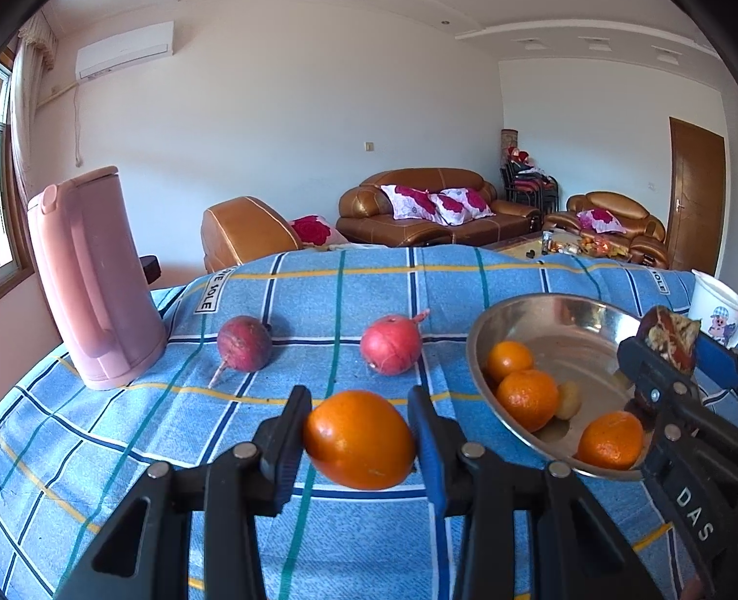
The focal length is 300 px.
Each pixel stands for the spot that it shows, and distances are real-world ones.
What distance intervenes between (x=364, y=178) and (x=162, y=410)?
110.25 inches

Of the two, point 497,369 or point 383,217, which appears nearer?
point 497,369

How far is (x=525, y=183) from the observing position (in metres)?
3.23

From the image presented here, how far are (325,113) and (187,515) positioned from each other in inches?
111.25

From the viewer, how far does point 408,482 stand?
154mm

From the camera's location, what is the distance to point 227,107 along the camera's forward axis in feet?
5.85

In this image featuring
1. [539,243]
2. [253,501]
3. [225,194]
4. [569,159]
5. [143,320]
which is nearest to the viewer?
[253,501]

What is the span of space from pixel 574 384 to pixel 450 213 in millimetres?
2446

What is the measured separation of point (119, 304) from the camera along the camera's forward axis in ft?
0.74

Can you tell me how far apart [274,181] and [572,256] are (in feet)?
7.73

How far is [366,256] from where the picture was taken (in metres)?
0.34

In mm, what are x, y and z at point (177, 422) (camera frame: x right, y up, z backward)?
(-157, -98, -192)

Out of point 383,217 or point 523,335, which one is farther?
point 383,217

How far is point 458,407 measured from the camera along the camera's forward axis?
0.669ft

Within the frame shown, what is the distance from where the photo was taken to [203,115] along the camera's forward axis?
5.583ft

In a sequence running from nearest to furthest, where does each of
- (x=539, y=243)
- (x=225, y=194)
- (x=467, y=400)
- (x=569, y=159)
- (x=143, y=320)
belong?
1. (x=467, y=400)
2. (x=143, y=320)
3. (x=539, y=243)
4. (x=225, y=194)
5. (x=569, y=159)

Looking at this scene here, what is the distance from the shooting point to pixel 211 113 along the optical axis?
5.672 feet

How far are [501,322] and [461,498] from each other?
9.24 inches

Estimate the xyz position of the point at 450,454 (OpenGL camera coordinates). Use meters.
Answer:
(0.022, -0.041, -0.071)

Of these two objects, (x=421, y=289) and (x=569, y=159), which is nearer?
(x=421, y=289)

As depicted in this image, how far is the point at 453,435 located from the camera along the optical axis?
0.08 metres

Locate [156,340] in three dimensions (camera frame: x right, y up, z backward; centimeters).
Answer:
(-25.1, -4.4, -28.5)

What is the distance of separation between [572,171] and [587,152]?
0.38 m
